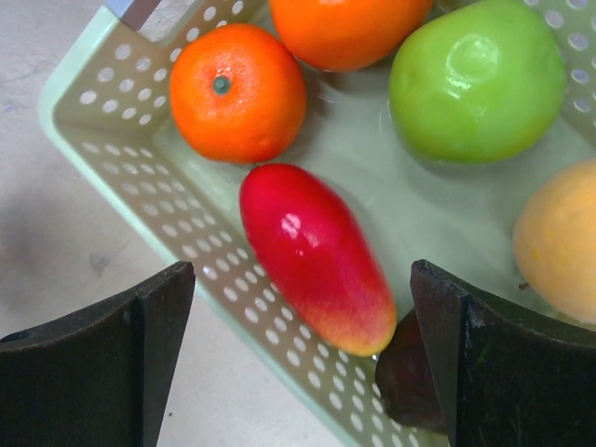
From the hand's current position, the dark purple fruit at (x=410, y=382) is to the right.
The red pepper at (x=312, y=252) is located three centimetres from the end effector's fingertips.
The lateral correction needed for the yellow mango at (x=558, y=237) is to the right.
